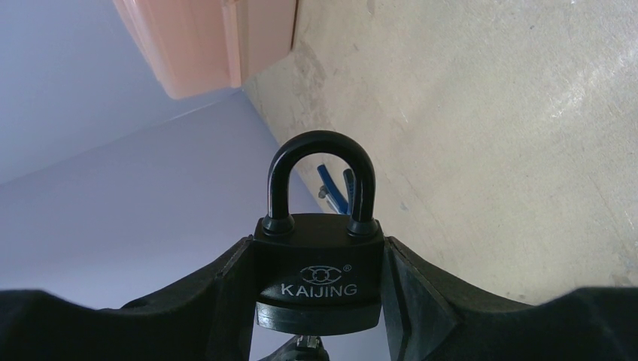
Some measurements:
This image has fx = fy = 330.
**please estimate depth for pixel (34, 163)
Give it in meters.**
0.74 meters from the camera.

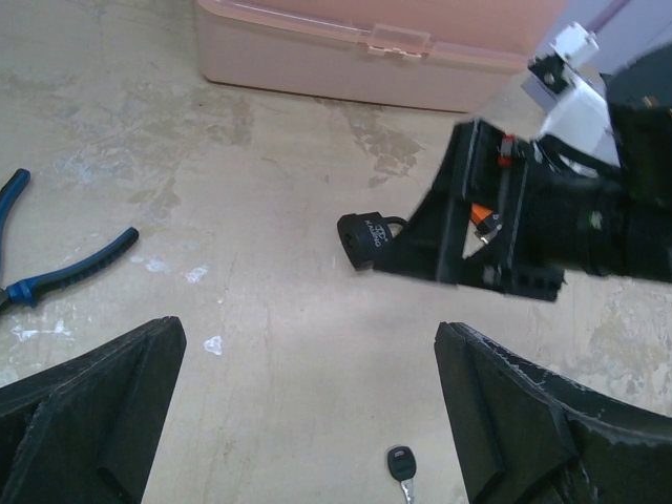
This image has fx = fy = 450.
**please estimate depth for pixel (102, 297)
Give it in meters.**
0.38 meters from the camera.

